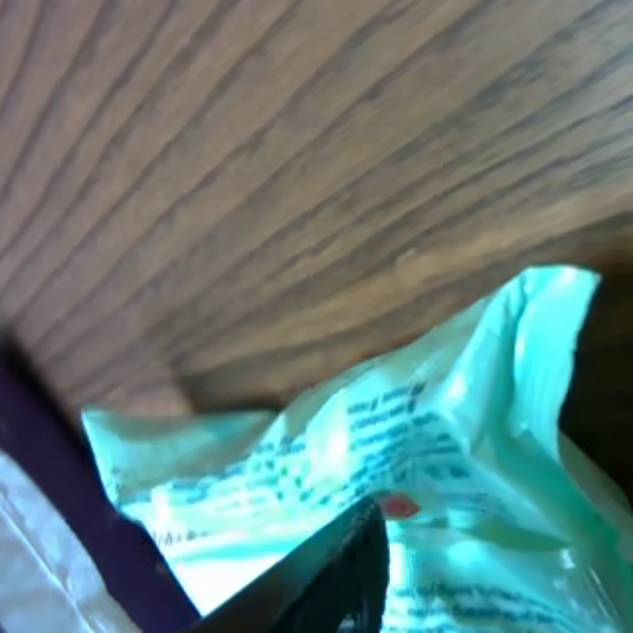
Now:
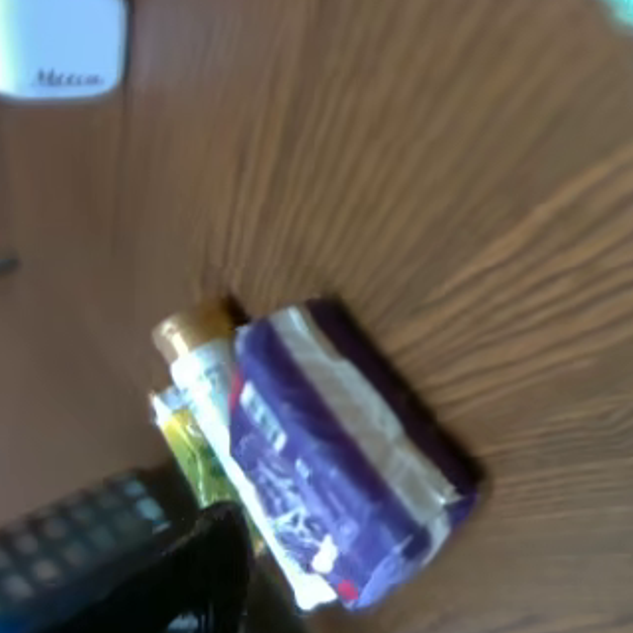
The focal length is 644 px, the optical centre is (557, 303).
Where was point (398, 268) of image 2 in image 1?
[118, 311]
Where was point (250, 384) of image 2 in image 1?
out of view
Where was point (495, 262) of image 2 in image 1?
[308, 337]
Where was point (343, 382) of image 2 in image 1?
out of view
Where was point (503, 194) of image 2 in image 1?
[341, 220]
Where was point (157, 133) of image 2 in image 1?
out of view
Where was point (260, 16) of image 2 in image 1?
out of view
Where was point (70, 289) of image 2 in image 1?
out of view
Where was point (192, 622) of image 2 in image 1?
on the gripper
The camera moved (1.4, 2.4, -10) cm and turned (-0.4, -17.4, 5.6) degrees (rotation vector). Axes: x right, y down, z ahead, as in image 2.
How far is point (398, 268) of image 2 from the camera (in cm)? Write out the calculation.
In image 1: (118, 311)
Lens distortion: small
Corrected for the turn = (118, 311) rotated by (0.4, 17.4, -5.6) degrees = (364, 334)
Parallax in y = 334 - 268 = 66 px
Pixels from centre = 334 - 303 = 31 px
Depth = (focal length * move down - pixels from centre * move ahead) / parallax = (644 * 2.4 - 31 * (-10)) / 66 = (1545.6 - (-310)) / 66 = 1855.6 / 66 = 28.1 cm
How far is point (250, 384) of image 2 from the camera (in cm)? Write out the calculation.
In image 1: out of view, so can't triangulate
Estimated depth ~ 29.3 cm
